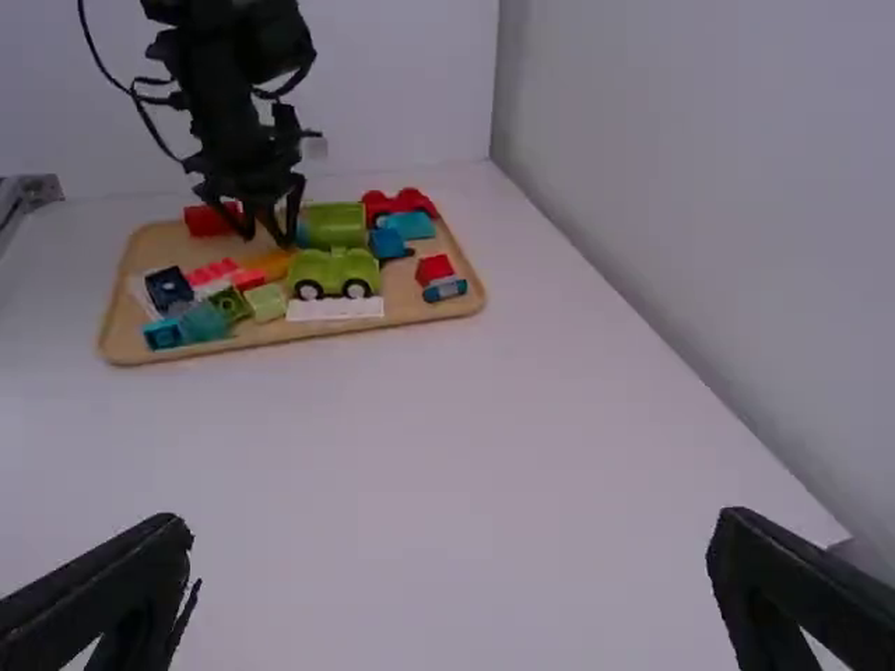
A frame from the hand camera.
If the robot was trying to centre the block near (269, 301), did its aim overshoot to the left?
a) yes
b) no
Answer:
b
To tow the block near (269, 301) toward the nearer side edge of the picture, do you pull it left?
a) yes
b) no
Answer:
a
